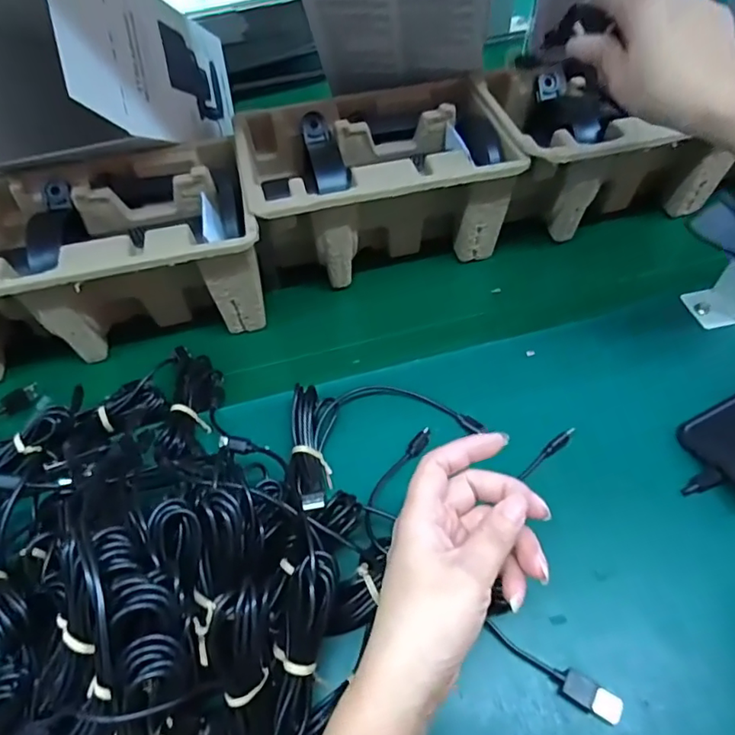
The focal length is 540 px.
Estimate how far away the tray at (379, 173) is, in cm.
49.5
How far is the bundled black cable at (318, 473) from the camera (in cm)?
39.9
